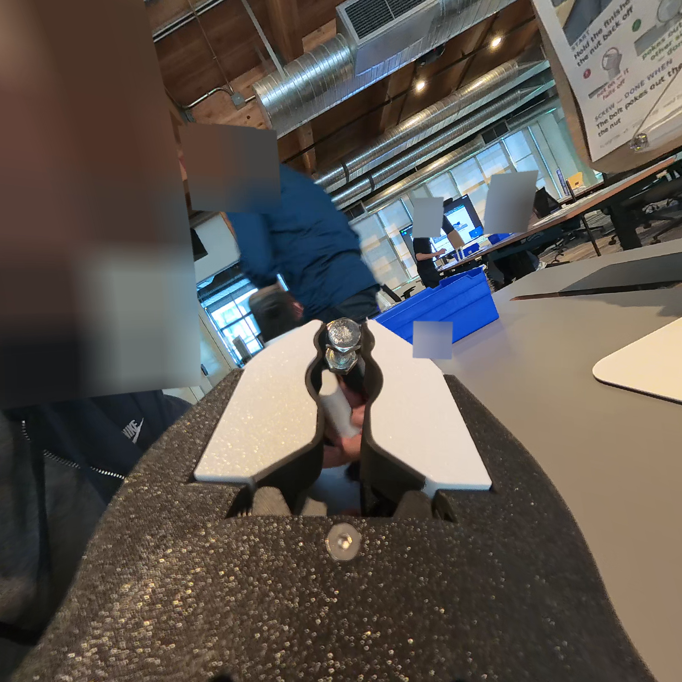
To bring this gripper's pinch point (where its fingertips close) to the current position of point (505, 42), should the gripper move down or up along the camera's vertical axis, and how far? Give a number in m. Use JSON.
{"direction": "up", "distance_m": 4.396}

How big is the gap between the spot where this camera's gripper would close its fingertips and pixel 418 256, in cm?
420.3

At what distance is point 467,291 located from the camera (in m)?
0.52

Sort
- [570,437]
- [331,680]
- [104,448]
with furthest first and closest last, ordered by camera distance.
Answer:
[104,448], [570,437], [331,680]

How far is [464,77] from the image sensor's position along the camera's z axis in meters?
4.65

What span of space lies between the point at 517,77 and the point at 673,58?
6.60 meters

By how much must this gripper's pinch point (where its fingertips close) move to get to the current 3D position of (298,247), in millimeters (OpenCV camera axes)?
(-129, -278, 727)

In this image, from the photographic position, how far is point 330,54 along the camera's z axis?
2.27 metres

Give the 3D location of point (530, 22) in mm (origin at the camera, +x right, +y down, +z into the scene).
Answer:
(2633, -4412, 3968)

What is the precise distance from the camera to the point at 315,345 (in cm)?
11.0

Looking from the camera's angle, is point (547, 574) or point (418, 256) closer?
point (547, 574)

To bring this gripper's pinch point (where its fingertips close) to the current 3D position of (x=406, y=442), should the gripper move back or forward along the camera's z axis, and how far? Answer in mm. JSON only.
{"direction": "back", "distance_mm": 72}

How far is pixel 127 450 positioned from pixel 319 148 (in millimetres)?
5385

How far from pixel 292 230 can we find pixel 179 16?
2660 millimetres

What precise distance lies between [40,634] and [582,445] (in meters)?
0.36

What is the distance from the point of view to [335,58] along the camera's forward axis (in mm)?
2278

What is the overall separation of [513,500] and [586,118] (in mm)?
375

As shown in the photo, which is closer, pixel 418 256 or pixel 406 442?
pixel 406 442

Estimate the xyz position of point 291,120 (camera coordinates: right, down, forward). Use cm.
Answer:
(-43.4, -194.2, 252.5)

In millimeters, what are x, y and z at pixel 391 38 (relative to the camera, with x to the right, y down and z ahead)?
(399, -2369, 2239)

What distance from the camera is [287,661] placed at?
3.8cm

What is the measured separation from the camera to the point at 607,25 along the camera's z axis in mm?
229

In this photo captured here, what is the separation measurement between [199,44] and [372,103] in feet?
8.48

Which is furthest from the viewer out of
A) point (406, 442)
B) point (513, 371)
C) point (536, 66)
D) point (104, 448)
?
point (536, 66)

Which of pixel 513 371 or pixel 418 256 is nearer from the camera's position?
pixel 513 371

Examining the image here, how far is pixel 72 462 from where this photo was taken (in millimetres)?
243

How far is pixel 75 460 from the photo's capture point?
24.4 centimetres
